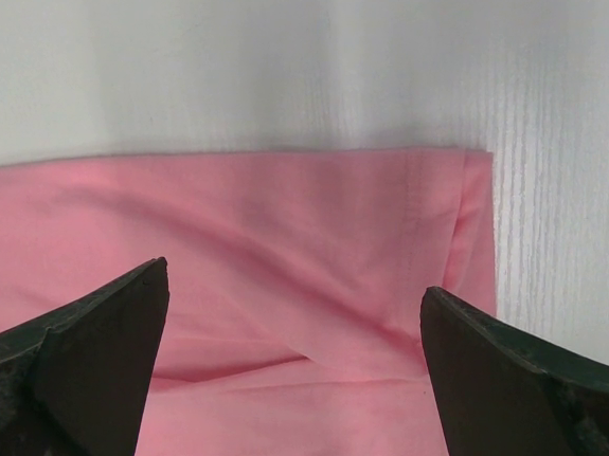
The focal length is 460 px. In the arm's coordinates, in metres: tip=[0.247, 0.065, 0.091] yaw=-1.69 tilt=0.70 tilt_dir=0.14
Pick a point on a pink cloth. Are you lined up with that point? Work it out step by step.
Pink cloth: pixel (306, 239)
Spot straight below the gripper: (326, 242)
Error right in the picture ≈ -0.009 m
Error up in the picture ≈ 0.002 m
Picture right, in the arm's axes = (cos(yaw), sin(yaw)) = (cos(-1.69), sin(-1.69)) = (-0.119, -0.993)
Picture up, in the arm's axes = (-sin(yaw), cos(yaw)) = (0.993, -0.119)
Move = error right * picture right + error up * picture up = -0.009 * (-0.119, -0.993) + 0.002 * (0.993, -0.119) = (0.003, 0.009) m
Target = tip + move = (0.247, 0.065) + (0.003, 0.009) = (0.250, 0.074) m
Length of the move = sqrt(0.003^2 + 0.009^2) = 0.009 m
Lined up (within 0.02 m)? 0.009 < 0.02, so yes
